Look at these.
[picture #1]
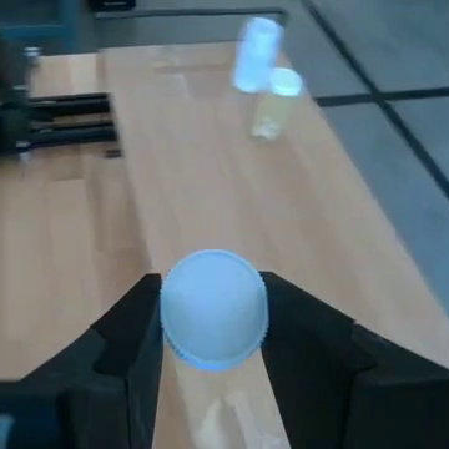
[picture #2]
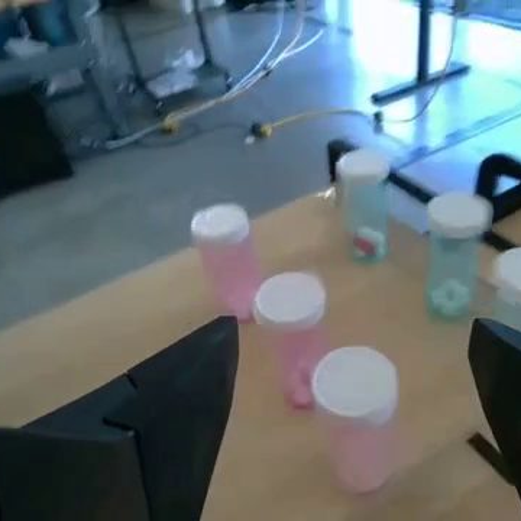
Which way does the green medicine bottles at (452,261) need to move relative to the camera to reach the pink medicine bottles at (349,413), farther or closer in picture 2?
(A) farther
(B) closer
B
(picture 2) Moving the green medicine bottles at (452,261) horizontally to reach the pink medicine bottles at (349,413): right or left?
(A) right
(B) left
B
